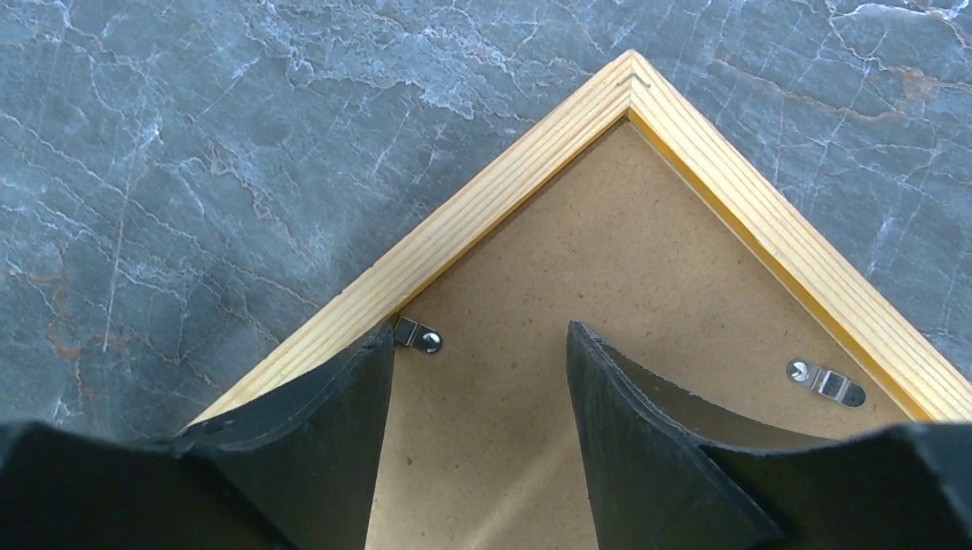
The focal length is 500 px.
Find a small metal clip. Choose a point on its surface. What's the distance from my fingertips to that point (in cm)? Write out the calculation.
Where the fingertips would meet: pixel (479, 334), depth ~ 14.9 cm
Small metal clip: pixel (818, 378), depth ~ 15.3 cm
Ahead = object depth - fingertip depth = 15.3 - 14.9 = 0.4 cm
Right of the fingertips ~ 10.6 cm
Down from the fingertips ~ 1.5 cm
Distance = sqrt(ahead**2 + right**2 + down**2) = sqrt(0.4**2 + 10.6**2 + 1.5**2) = 10.7 cm
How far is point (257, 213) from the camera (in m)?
0.17
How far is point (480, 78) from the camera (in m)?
0.17
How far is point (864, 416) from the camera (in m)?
0.15
